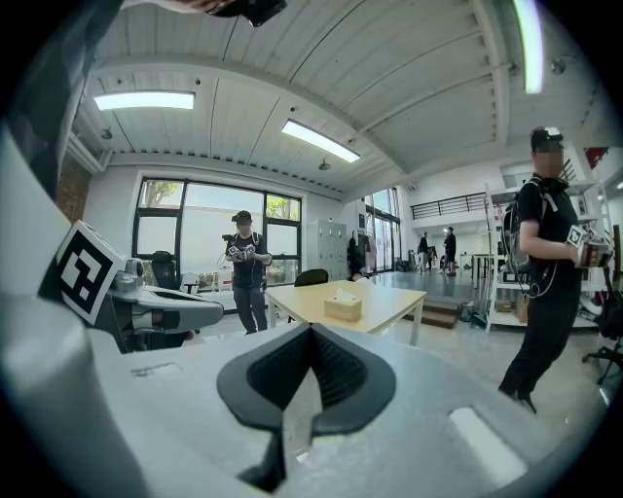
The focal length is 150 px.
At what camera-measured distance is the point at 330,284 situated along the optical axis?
1547 millimetres

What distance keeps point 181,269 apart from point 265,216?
1957 mm

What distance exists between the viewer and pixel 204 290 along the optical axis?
237.8 centimetres

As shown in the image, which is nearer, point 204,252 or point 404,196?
point 204,252

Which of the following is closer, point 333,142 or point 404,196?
point 333,142

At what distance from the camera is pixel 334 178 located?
3127 millimetres

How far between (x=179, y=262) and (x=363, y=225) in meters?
4.779

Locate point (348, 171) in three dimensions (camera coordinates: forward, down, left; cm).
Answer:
(281.7, -164.6, -74.4)

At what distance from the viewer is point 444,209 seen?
3.679 m

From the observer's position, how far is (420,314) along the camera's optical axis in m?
0.955

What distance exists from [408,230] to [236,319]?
5752mm

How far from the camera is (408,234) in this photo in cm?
481.3

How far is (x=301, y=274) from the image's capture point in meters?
1.453

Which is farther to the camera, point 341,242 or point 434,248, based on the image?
point 434,248

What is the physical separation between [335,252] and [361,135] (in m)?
2.260

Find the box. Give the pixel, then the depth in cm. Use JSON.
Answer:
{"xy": [344, 307], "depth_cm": 64.3}

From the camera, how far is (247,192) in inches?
112.32

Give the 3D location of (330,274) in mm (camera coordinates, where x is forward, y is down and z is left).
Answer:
(3138, 531, -371)
